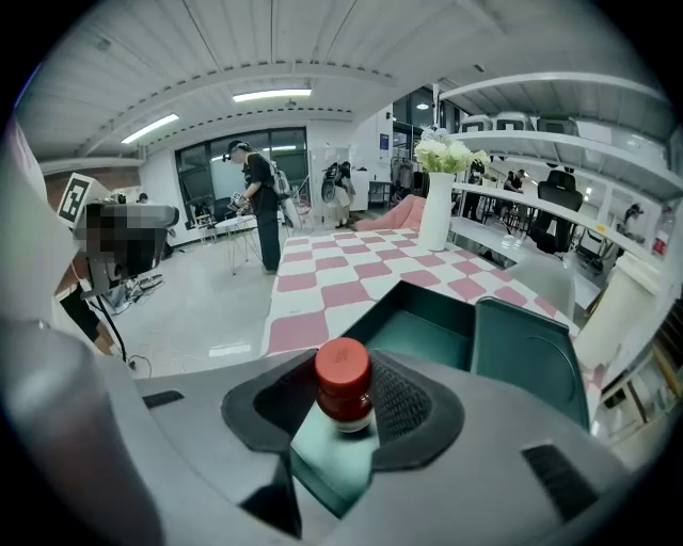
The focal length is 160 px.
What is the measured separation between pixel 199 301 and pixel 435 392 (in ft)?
7.424

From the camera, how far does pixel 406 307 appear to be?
0.249m

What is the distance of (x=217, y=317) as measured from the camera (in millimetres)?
1309

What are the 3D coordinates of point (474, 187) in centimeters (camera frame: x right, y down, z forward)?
(103.2, -67.1, 98.3)

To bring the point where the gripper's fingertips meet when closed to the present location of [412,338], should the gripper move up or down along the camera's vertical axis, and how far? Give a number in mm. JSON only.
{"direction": "down", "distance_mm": 41}

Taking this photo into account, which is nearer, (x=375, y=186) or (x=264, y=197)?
(x=264, y=197)

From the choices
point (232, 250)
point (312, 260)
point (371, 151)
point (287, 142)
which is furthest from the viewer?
point (371, 151)

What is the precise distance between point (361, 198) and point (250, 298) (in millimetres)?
3544

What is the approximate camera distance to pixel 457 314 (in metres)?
0.191

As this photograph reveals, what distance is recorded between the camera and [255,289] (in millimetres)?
1697

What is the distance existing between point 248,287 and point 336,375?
1993mm

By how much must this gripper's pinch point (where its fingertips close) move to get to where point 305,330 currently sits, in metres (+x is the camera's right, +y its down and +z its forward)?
(-0.049, 0.034, 0.123)

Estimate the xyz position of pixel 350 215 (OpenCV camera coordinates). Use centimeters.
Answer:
(18.1, -147.0, 410.4)

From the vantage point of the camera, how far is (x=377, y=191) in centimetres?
437.6

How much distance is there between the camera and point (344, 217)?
3657 millimetres

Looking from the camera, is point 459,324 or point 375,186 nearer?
point 459,324

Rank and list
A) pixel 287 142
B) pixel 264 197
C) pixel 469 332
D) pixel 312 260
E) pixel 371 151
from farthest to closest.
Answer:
pixel 371 151 > pixel 287 142 > pixel 264 197 > pixel 312 260 > pixel 469 332

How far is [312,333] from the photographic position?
22.5 centimetres

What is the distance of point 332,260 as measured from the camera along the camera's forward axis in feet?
1.415

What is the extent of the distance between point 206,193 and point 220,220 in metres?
1.064

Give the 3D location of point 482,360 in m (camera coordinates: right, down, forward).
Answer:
(0.120, 0.077, 0.103)

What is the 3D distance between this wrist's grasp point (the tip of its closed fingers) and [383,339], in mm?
129

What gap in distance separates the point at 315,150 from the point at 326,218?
1.680 metres

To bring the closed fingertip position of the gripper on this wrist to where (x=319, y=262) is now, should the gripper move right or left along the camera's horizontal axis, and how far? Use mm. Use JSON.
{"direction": "left", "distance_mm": 56}

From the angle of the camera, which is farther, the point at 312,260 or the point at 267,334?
the point at 312,260

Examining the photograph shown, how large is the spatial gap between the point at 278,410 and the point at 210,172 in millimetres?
5261

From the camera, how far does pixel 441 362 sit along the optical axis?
17.0 centimetres
